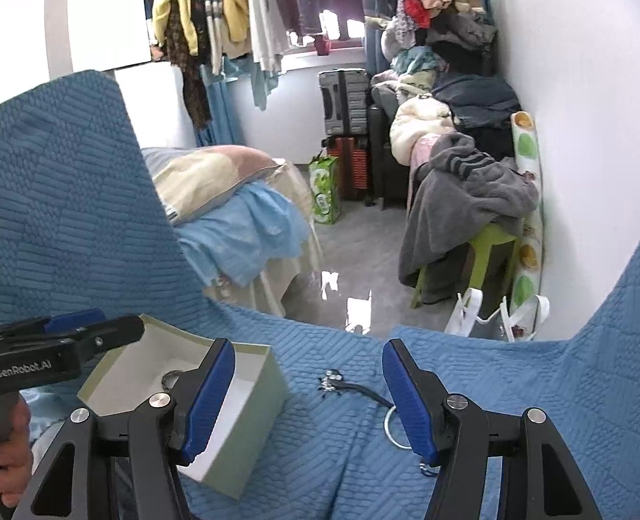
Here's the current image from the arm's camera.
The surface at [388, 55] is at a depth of 137.1 centimeters.
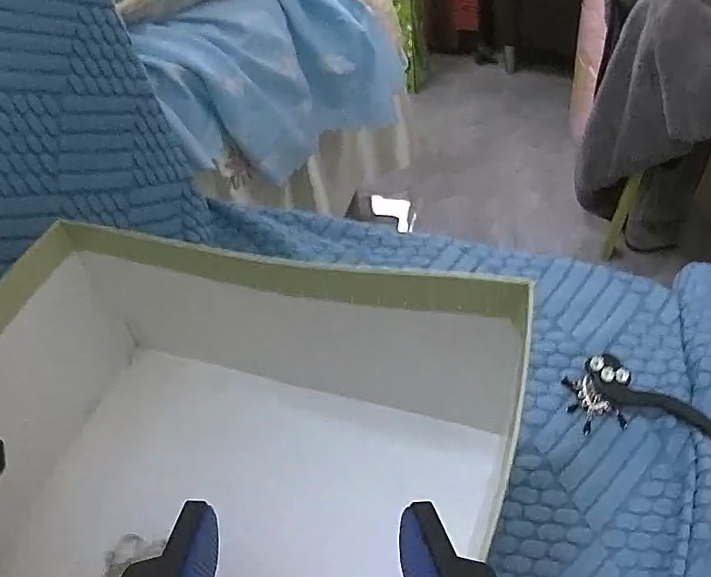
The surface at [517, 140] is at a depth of 120.3 centimeters.
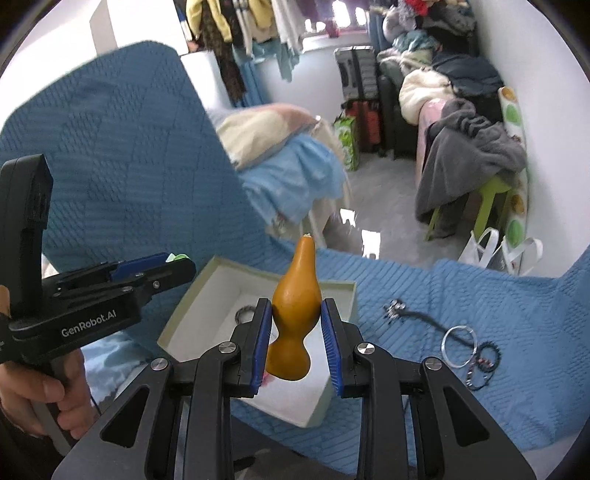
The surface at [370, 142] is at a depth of 148.7 centimeters.
